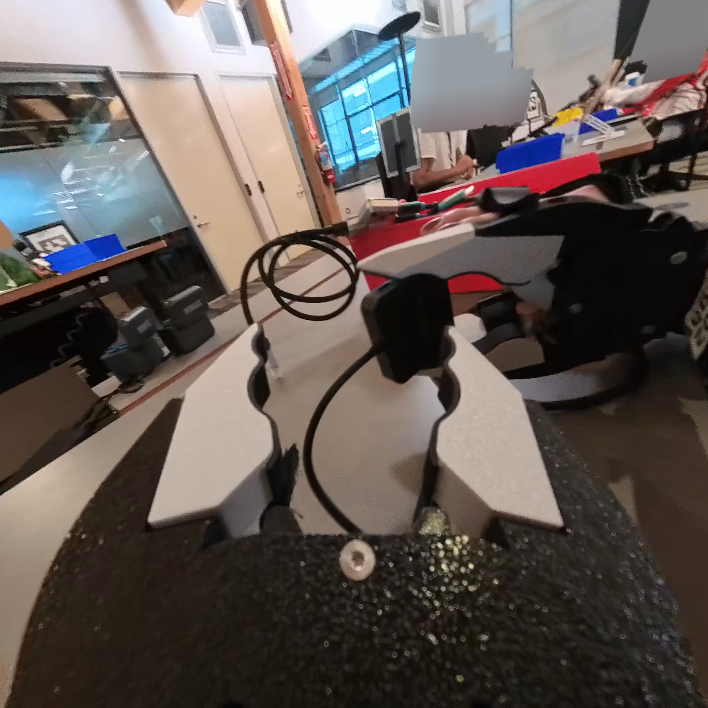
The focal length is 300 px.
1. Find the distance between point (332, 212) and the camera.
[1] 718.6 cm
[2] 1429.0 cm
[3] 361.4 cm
3
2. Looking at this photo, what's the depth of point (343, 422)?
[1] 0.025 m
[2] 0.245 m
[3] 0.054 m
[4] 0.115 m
2
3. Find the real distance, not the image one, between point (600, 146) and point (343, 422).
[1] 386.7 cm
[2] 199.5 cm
2
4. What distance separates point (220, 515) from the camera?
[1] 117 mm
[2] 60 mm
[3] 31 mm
2
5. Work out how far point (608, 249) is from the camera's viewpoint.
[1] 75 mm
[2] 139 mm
2
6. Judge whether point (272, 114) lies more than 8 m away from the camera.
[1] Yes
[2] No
2
